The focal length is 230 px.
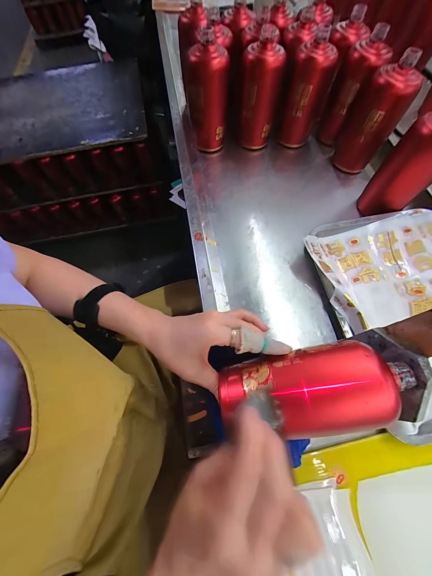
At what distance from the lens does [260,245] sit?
1.415 ft

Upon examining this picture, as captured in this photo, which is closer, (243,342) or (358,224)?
(243,342)

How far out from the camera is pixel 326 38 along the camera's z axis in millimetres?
418

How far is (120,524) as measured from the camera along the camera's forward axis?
299 millimetres

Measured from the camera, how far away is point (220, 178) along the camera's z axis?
51.1 centimetres

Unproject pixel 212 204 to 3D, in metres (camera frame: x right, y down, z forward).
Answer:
(-0.006, -0.173, 0.472)

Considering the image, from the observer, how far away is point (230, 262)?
41.6 centimetres

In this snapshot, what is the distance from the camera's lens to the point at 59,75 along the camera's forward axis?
3.395 feet

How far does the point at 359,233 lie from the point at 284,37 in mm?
470

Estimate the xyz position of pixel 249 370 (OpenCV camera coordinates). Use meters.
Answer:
(0.035, 0.087, 0.239)

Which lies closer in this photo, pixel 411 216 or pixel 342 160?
pixel 411 216

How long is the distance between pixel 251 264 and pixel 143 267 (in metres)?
0.920

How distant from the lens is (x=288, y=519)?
150 millimetres

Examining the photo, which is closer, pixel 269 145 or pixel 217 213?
pixel 217 213

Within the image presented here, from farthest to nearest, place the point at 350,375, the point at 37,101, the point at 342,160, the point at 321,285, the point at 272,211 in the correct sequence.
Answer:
the point at 37,101 > the point at 342,160 > the point at 272,211 > the point at 321,285 > the point at 350,375

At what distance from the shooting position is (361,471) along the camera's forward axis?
0.936 ft

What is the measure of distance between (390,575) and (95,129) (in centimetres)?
136.2

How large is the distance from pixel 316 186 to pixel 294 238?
0.157 metres

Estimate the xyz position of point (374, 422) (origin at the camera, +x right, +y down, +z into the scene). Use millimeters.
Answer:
(147, 125, 211)

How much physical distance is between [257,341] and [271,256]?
224mm

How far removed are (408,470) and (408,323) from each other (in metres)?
0.203

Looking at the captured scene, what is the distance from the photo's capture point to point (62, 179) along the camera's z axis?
3.299ft

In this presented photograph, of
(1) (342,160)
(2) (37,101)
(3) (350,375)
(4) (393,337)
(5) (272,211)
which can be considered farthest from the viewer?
(2) (37,101)
